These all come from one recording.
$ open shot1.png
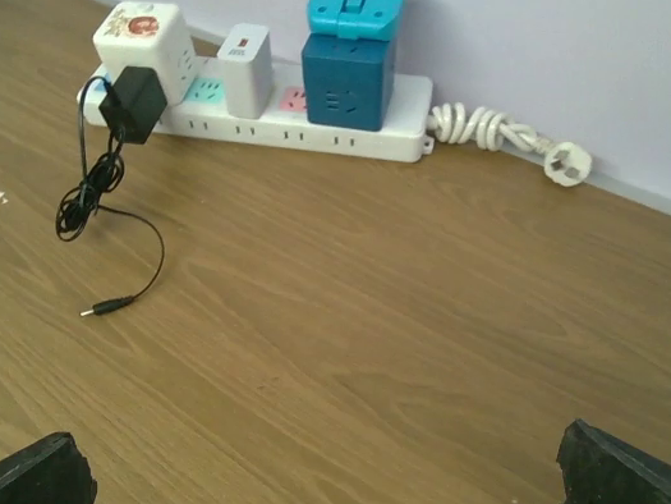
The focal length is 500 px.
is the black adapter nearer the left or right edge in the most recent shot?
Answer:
left
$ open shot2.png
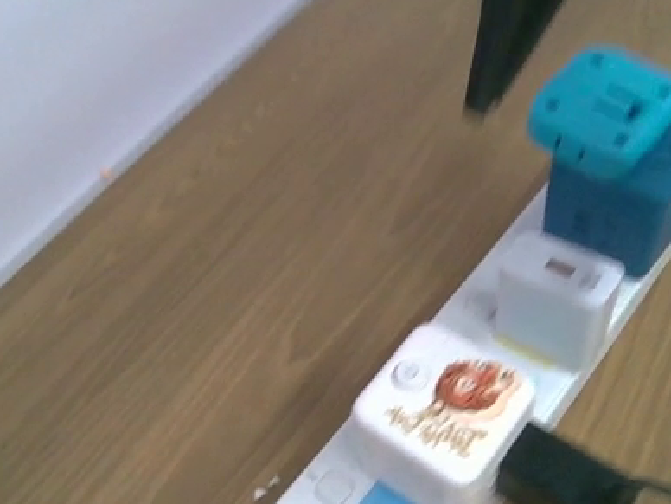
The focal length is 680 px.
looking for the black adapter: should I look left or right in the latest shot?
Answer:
right
